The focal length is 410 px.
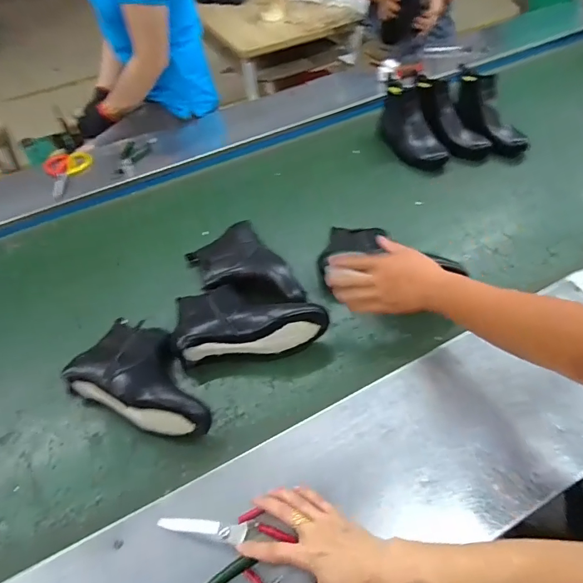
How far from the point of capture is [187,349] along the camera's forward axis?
0.651 m

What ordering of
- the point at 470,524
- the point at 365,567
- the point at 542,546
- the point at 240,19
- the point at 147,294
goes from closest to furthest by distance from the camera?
the point at 542,546 < the point at 365,567 < the point at 470,524 < the point at 147,294 < the point at 240,19

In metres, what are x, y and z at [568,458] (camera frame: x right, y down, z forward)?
(0.352, 0.212, 0.516)

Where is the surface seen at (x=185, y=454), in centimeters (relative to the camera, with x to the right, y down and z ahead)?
(-15.5, 23.8, 59.4)

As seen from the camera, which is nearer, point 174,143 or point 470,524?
point 470,524

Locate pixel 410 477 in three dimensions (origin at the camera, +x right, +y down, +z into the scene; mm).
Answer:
(152, 237, 519)

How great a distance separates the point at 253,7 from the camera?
5.806 ft

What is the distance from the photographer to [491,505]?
49.4 cm

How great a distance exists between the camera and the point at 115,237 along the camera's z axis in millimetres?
941

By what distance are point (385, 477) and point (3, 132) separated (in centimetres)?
184.7

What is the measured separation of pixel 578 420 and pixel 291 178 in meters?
0.793

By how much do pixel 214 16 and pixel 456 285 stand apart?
177.6 centimetres

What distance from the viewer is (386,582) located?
0.394 meters

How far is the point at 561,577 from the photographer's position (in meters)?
0.317

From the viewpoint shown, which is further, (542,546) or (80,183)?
(80,183)

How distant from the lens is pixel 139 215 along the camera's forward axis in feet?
3.051

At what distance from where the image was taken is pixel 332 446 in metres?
0.546

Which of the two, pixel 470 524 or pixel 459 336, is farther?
pixel 459 336

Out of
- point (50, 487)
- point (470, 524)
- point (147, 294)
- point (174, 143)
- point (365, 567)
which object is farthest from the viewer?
point (174, 143)

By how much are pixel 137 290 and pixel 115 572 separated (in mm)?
623

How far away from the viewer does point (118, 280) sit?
0.967 m

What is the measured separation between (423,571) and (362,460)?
6.30 inches

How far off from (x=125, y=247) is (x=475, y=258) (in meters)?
0.763
